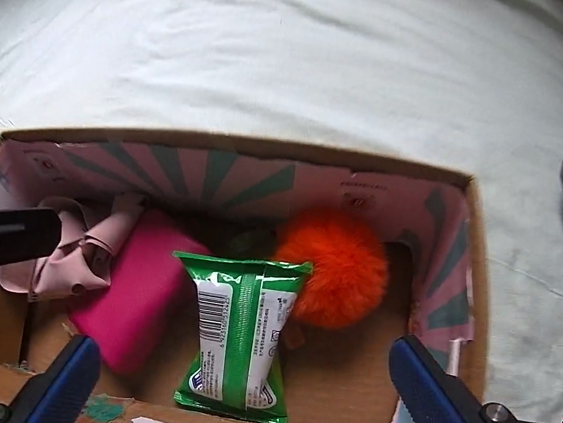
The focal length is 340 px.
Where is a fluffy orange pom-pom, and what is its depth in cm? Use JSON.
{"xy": [345, 285], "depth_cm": 17.6}
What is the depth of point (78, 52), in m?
0.366
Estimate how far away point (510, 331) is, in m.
0.197
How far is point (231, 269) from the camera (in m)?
0.183
